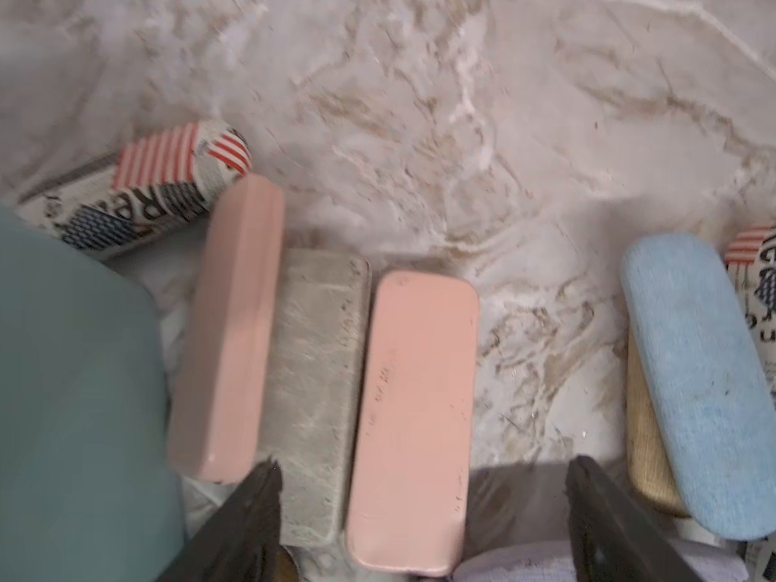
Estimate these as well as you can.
Which side of the image centre is crowded by the light blue case at (711, 397), left or right? Answer: Right
Is less or more of the light blue case at (711, 397) found on the photo's left half than on its right half? Answer: Less
